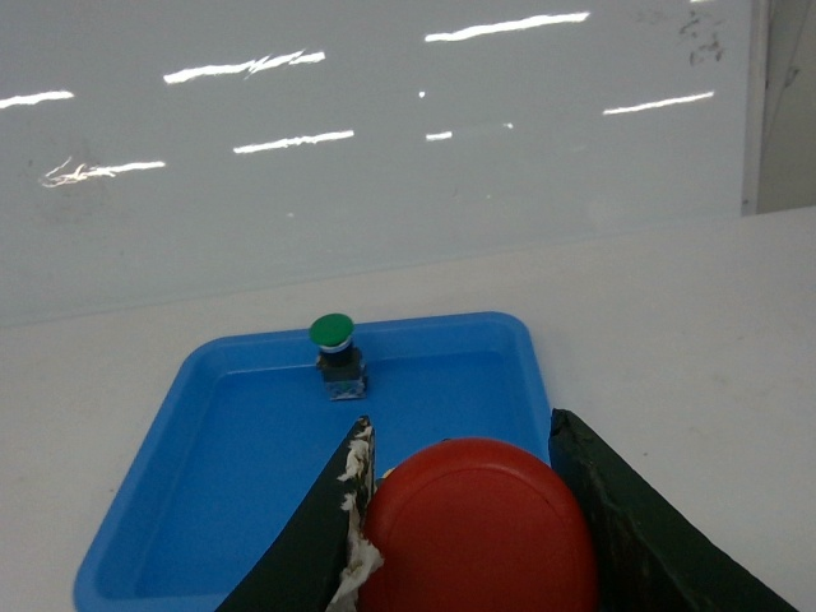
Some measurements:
1. To grasp the green-capped button, what opening width is needed?
A: 16 millimeters B: 35 millimeters C: 7 millimeters D: 3 millimeters
B
2. distance camera the shallow blue tray
A: 311 millimeters B: 447 millimeters C: 643 millimeters D: 923 millimeters
B
3. Between the green-capped button seen at (333, 328) and the shallow blue tray seen at (247, 427), how far is it?
A: 55 millimeters B: 120 millimeters C: 12 millimeters D: 25 millimeters
B
